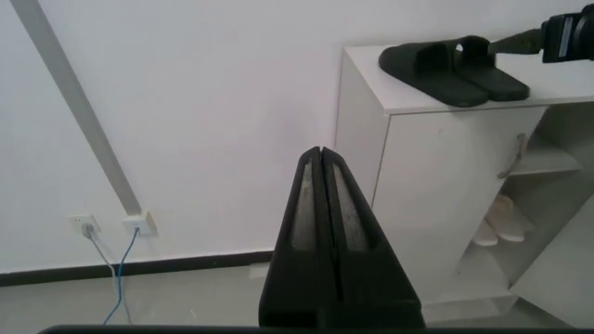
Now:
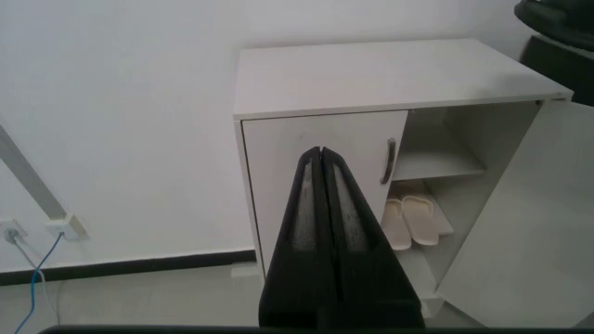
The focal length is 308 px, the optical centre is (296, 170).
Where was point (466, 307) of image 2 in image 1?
[545, 305]
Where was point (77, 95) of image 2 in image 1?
[175, 91]
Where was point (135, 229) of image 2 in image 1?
[204, 226]
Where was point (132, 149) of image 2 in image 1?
[217, 146]
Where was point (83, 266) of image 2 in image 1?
[148, 262]
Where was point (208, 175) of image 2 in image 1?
[286, 172]
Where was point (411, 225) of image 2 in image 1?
[493, 222]
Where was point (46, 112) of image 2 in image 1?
[143, 109]
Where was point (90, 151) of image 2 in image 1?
[177, 148]
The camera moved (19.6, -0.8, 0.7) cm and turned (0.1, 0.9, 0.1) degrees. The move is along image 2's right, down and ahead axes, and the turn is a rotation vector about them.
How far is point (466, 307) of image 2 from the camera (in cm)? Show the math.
Match in image 1: (545, 305)
Lens distortion: small
With the camera's turn undone = (545, 305) rotated by (-0.1, -0.9, -0.1) degrees = (538, 304)
Shift in x = 538 - 466 = 72 px
Pixels from centre = 538 - 296 = 242 px
Depth = (focal length × move right - pixels from centre × move ahead) / shift = (308 × 19.6 - 242 × 0.7) / 72 = (6036.8 - 169.4) / 72 = 5867.4 / 72 = 81.5 cm
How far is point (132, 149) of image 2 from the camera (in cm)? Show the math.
Match in image 1: (217, 146)
Lens distortion: small
With the camera's turn undone = (217, 146) rotated by (-0.1, -0.9, -0.1) degrees = (212, 147)
Shift in x = 212 - 132 = 80 px
Pixels from centre = 212 - 296 = -84 px
Depth = (focal length × move right - pixels from centre × move ahead) / shift = (308 × 19.6 - (-84) × 0.7) / 80 = (6036.8 - (-58.8)) / 80 = 6095.6 / 80 = 76.2 cm
